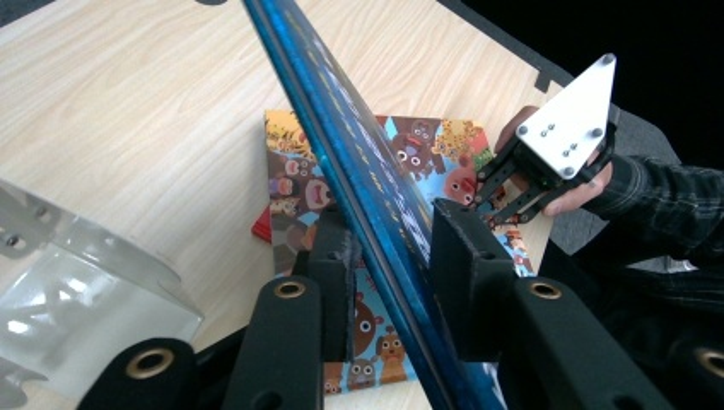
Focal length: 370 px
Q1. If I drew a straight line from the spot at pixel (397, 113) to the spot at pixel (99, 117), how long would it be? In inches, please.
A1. Straight line: 12.4 inches.

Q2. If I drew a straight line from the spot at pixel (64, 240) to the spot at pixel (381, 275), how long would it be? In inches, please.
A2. Straight line: 12.3 inches.

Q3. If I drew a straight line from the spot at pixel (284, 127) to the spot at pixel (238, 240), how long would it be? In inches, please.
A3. Straight line: 4.7 inches.

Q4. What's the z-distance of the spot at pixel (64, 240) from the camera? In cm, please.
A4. Approximately 28.9 centimetres.

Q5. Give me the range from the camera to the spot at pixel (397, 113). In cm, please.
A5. It's 46.2 centimetres away.

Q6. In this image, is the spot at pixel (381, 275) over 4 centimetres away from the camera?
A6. yes

